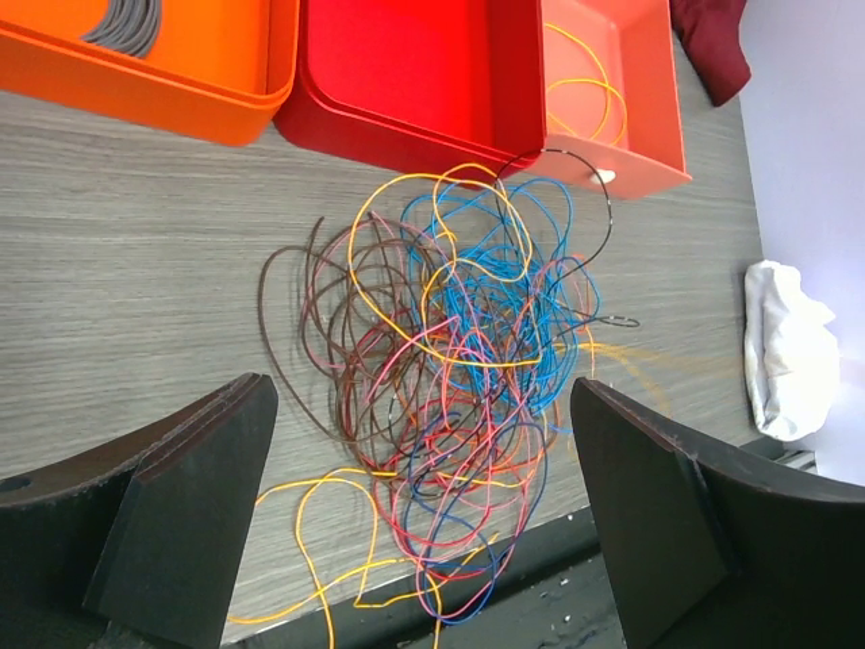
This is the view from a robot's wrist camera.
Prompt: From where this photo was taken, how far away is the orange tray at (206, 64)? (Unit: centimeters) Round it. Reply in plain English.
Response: The camera sees the orange tray at (206, 64) at a depth of 31 cm.

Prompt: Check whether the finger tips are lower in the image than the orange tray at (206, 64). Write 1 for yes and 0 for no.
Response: 1.

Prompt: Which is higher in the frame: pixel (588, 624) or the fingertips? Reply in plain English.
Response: In the frame, the fingertips appear higher than pixel (588, 624).

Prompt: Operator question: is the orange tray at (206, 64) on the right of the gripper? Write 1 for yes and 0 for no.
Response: 0

